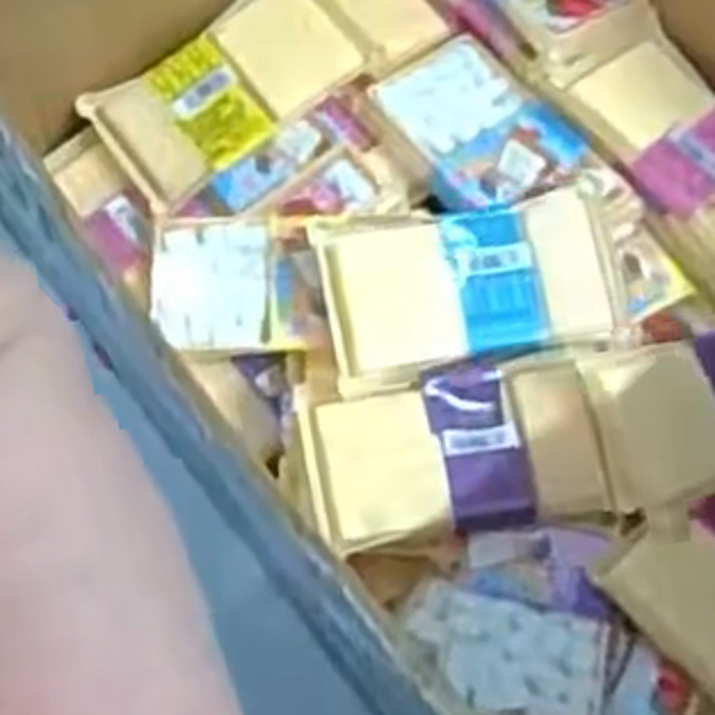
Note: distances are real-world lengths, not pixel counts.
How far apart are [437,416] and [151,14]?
24.7 centimetres

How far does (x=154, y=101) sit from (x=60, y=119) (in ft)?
0.16

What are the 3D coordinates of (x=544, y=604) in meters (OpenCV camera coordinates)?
(0.079, 0.105, 0.648)

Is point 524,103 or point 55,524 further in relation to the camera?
point 524,103

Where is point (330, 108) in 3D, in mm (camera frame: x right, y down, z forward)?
(-14, -126, 734)

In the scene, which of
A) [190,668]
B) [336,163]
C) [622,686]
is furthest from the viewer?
[336,163]

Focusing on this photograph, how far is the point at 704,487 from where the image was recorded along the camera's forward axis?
2.189 ft

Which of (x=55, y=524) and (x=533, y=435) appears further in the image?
(x=533, y=435)

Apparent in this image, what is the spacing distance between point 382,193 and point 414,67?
72 millimetres

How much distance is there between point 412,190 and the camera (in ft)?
2.40

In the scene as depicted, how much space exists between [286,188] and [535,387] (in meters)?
0.16

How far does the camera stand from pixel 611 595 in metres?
0.65

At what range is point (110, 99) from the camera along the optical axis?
72.6 centimetres

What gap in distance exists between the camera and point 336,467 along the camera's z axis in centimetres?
66.3

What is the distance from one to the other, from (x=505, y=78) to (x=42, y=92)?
9.33 inches

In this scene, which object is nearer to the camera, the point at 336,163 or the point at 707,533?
the point at 707,533

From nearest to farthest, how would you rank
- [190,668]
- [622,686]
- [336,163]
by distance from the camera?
[190,668], [622,686], [336,163]

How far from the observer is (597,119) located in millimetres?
715

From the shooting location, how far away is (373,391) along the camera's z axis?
67.2 cm

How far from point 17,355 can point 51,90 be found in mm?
454

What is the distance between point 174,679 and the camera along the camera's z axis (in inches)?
9.82

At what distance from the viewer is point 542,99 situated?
2.400ft

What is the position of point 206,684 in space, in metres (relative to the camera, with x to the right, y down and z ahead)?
(-0.026, 0.055, 0.252)
